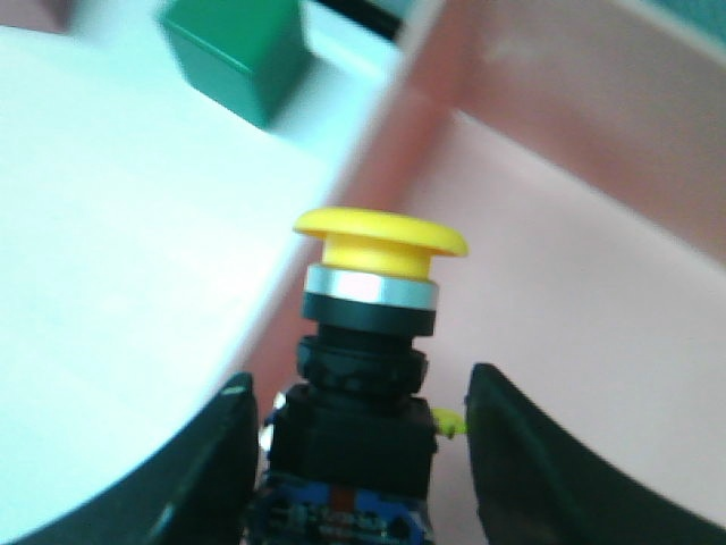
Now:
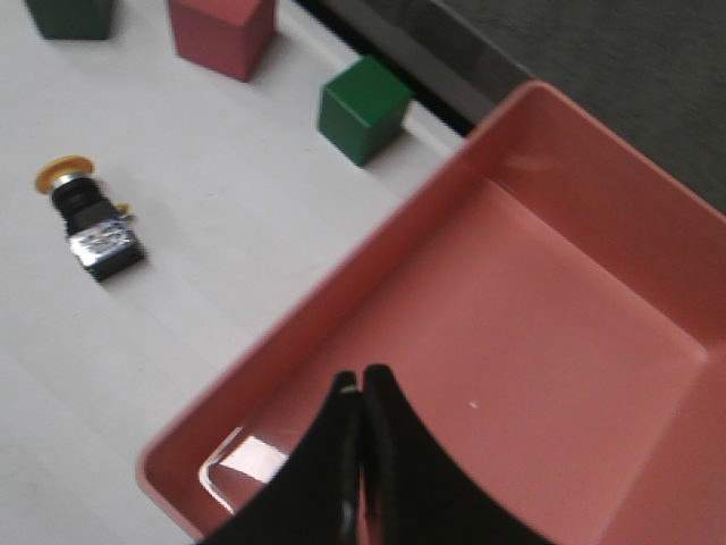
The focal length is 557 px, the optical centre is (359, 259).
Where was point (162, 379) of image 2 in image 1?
[25, 516]
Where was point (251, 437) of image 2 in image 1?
out of view
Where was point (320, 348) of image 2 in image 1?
hidden
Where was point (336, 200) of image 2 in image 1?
[236, 186]
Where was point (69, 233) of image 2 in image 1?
out of view
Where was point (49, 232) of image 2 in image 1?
out of view
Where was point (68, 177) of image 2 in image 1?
out of view
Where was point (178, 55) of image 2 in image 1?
out of view
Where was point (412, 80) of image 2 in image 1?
out of view
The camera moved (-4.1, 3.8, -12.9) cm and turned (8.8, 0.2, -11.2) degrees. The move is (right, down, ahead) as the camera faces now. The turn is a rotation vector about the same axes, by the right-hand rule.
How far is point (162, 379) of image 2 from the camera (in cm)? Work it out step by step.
Match in image 1: (25, 516)
Lens distortion: small
With the camera's turn undone = (25, 516) rotated by (-8.8, -0.2, 11.2) degrees = (-60, 550)
Parallax in x = -60 - 162 = -222 px
Pixels from centre = -60 - 359 = -419 px
Depth = (focal length * move right - pixels from centre * move ahead) / parallax = (557 * (-4.1) - (-419) * (-12.9)) / (-222) = (-2283.7 - 5405.1) / (-222) = -7688.8 / (-222) = 34.6 cm
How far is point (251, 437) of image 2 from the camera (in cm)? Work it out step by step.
Match in image 1: out of view, so can't triangulate
Estimated depth: about 33.8 cm
